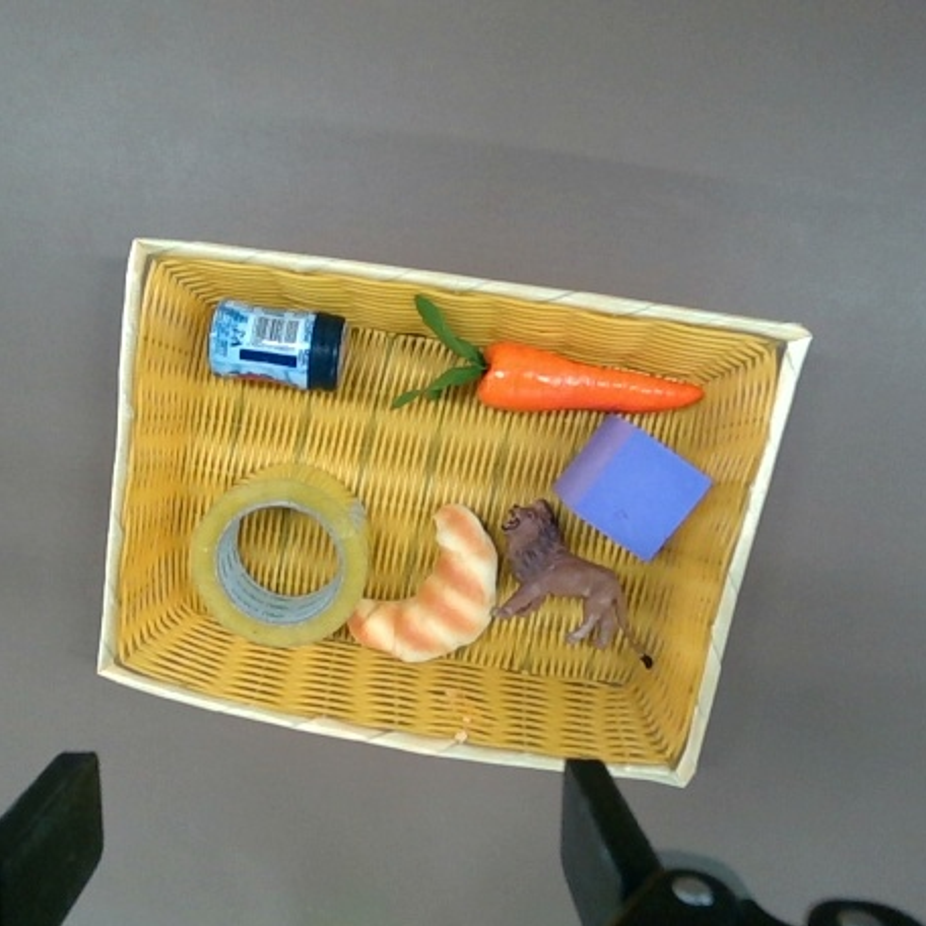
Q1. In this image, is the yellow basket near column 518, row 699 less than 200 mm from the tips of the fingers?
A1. No

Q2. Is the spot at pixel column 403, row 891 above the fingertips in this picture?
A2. No

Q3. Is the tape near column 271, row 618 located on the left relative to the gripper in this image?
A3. Yes

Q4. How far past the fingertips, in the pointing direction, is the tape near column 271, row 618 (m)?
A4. ~0.337 m

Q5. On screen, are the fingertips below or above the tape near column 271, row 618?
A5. Below

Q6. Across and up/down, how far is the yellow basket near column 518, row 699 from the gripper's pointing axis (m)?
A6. 0.100 m to the right; 0.122 m down

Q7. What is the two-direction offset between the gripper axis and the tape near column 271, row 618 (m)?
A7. 0.063 m to the left; 0.062 m down

